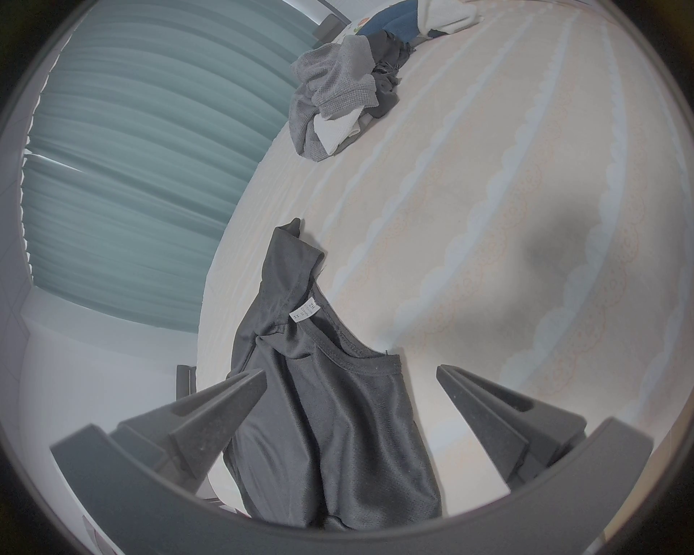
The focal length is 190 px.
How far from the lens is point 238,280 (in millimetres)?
456

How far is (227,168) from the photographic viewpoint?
1107 millimetres

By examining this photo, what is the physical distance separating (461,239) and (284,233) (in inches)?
7.73

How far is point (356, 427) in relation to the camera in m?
0.114

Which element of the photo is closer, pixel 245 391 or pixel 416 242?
pixel 245 391

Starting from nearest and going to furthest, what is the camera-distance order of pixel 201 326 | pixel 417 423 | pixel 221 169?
pixel 417 423, pixel 201 326, pixel 221 169

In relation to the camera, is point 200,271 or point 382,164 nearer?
point 382,164

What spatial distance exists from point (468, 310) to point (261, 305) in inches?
9.80

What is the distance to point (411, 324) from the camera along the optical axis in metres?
0.122

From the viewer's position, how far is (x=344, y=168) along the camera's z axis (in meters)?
0.233

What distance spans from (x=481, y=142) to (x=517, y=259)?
0.333 feet

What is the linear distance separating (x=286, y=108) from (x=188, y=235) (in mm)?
1260

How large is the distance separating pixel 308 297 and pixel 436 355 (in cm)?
14.6

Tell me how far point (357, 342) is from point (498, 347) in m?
0.102

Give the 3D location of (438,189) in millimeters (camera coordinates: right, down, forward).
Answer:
(74, -70, 131)

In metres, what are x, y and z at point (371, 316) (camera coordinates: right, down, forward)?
(0.020, 0.031, 0.147)

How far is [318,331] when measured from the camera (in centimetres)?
16.8

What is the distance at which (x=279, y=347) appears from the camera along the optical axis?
0.214m

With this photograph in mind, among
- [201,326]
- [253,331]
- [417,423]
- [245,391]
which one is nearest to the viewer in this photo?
[245,391]

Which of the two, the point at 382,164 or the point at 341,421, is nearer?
the point at 341,421

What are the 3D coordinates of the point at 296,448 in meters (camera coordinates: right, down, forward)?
(-0.054, 0.186, 0.156)

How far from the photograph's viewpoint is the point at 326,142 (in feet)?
0.813

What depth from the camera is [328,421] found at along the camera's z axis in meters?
0.143
